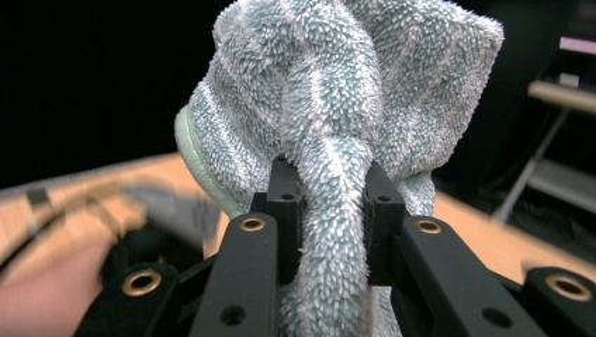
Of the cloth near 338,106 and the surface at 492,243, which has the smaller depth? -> the cloth near 338,106
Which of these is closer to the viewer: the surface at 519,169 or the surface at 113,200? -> the surface at 113,200
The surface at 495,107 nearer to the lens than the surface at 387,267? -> no
